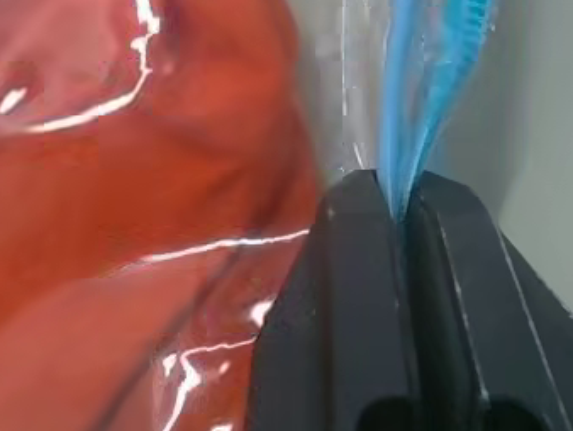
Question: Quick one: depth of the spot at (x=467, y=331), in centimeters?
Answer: 6.4 cm

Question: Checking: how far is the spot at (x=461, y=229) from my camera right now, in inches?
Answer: 2.9 in

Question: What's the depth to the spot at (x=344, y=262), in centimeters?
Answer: 7.0 cm

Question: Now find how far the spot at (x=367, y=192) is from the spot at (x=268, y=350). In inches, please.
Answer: 1.0 in

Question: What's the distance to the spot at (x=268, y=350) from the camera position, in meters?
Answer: 0.066 m

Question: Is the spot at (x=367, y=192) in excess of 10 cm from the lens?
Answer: nope

